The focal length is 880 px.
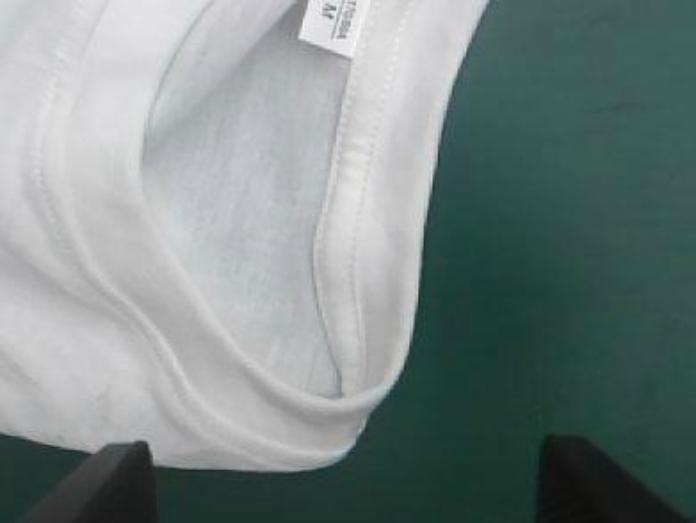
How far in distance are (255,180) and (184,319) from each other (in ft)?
0.131

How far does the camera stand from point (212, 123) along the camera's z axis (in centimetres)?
21.7

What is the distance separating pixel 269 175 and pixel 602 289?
0.088m

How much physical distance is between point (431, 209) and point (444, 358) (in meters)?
0.039

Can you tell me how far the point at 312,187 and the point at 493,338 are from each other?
6.0cm

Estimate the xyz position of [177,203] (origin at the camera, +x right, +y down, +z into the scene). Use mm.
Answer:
(-43, -15, 220)

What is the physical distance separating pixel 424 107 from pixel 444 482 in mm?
98

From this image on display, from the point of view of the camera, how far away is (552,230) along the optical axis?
0.723ft

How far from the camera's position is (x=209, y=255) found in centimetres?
22.2

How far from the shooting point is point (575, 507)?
0.103m

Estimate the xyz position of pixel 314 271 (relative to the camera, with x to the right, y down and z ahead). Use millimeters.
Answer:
(-9, 2, 222)

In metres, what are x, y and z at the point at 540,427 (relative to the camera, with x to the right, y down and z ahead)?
(0.049, 0.043, 0.228)

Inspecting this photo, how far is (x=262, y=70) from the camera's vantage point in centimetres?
21.5

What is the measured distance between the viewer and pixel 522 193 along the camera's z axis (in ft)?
0.720

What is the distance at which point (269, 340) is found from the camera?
0.224 metres

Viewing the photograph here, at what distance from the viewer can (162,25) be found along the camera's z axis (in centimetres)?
21.2

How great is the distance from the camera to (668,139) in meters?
0.215

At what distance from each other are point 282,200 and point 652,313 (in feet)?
0.316
